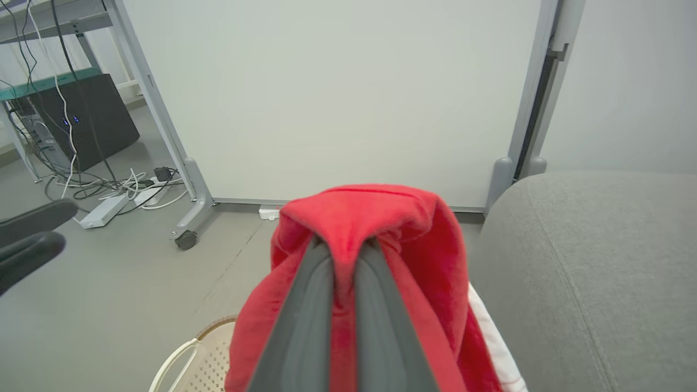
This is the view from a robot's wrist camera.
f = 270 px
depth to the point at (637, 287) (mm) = 225
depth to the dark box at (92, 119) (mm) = 1543
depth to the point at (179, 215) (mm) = 1037
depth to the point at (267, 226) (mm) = 924
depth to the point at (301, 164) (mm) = 812
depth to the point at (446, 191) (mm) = 766
